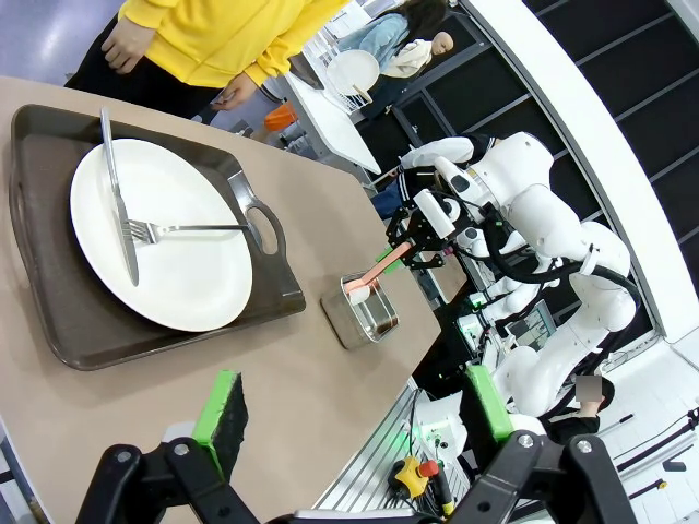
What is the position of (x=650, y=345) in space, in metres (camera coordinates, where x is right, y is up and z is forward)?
(3.333, -0.857, 3.433)

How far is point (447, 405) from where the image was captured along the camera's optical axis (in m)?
1.06

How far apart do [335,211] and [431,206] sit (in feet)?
1.34

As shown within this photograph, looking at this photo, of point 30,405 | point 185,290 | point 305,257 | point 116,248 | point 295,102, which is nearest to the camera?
point 30,405

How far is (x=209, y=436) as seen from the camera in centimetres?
10.0

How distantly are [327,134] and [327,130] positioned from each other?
42mm

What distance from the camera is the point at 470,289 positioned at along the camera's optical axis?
302.3 cm

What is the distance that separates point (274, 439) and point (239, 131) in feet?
8.52

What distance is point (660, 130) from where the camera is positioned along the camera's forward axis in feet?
10.00

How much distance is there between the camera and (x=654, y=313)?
3420 millimetres

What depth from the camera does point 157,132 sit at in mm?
470

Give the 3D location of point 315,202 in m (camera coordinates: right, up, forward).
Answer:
(-0.075, 0.146, 0.877)

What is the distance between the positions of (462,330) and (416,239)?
1523 millimetres

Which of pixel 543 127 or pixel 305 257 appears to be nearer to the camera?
pixel 305 257

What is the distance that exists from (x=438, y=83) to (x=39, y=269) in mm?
4541

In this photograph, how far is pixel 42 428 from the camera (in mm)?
215

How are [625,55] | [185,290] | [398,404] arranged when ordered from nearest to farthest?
[185,290] < [398,404] < [625,55]

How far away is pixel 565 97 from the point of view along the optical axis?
3.45m

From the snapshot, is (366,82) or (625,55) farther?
(625,55)

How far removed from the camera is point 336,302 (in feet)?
2.13

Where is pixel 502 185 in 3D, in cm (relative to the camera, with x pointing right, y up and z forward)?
(25.2, 13.6, 60.7)

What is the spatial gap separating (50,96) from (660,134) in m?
4.67

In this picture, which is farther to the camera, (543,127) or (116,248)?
(543,127)
